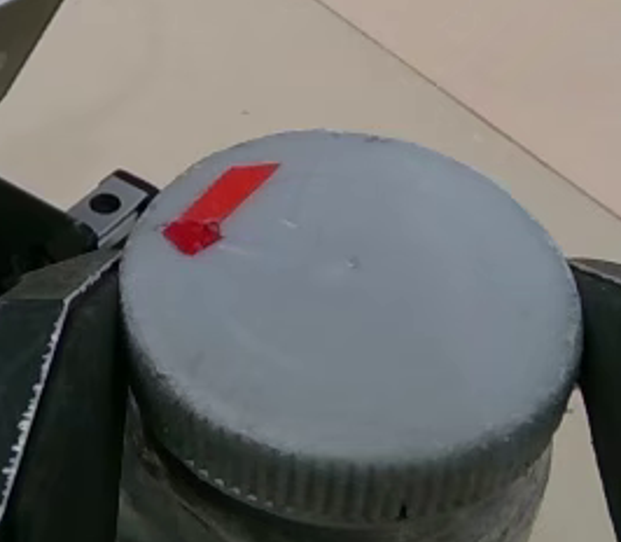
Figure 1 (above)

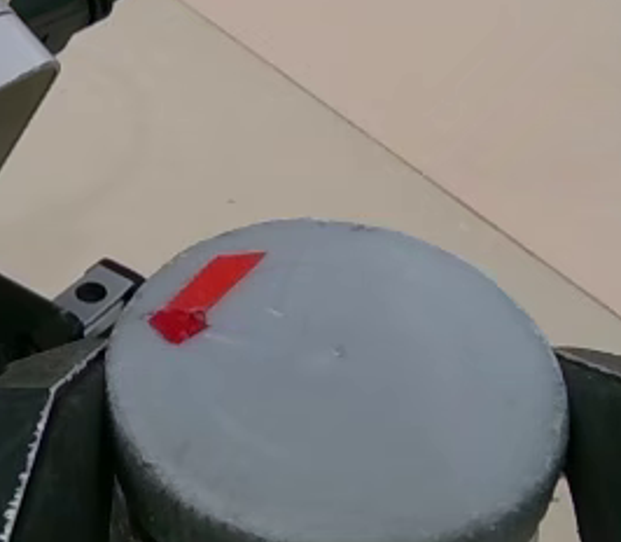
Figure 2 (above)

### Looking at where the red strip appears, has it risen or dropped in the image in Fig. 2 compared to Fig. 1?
dropped

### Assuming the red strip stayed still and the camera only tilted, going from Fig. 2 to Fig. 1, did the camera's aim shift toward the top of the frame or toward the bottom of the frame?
toward the bottom of the frame

